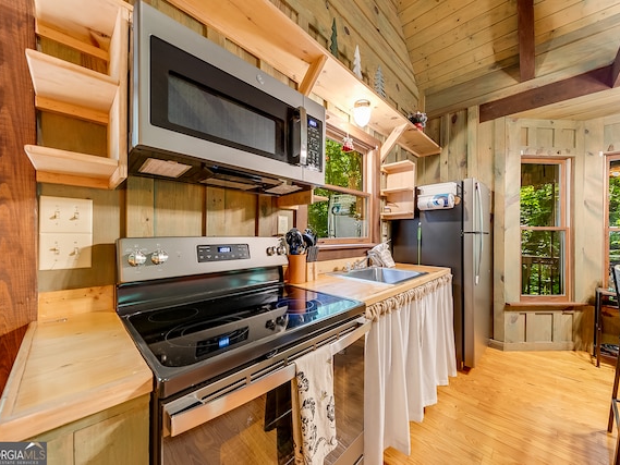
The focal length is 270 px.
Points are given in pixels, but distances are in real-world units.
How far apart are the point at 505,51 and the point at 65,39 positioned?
353cm

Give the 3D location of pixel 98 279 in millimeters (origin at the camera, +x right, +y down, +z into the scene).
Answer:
(-756, 169, 1014)

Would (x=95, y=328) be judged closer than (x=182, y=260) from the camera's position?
Yes

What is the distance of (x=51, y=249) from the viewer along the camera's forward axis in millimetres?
932

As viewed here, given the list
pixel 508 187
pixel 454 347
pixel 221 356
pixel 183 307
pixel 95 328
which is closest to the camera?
pixel 221 356

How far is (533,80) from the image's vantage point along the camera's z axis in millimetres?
2545

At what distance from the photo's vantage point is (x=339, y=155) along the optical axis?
2.28 metres

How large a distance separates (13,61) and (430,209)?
2.56 meters

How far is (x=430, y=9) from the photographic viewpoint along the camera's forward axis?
8.85 feet

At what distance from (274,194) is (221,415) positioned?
42.1 inches

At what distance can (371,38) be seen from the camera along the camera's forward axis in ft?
8.10

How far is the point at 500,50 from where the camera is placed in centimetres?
266

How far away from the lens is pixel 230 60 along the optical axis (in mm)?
1003

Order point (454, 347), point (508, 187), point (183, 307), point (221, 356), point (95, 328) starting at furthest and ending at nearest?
point (508, 187)
point (454, 347)
point (183, 307)
point (95, 328)
point (221, 356)

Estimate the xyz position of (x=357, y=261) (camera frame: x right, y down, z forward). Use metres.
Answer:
(0.40, 0.24, 2.18)

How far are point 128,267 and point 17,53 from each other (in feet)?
2.35

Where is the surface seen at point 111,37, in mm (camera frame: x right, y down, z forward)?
(-666, -660, 950)

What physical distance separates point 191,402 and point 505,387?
2451 millimetres

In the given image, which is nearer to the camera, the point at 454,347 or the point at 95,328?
the point at 95,328

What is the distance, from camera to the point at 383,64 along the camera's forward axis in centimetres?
266

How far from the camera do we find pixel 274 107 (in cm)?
114

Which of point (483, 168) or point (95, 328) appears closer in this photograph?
point (95, 328)

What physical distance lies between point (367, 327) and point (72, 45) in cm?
148
